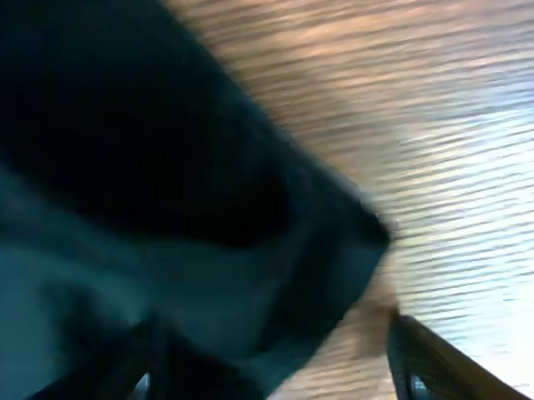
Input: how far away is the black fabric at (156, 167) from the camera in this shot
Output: 9.1 cm
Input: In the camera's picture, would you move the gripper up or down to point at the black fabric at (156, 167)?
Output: up
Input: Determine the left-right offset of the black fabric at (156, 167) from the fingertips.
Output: 3.3 cm left
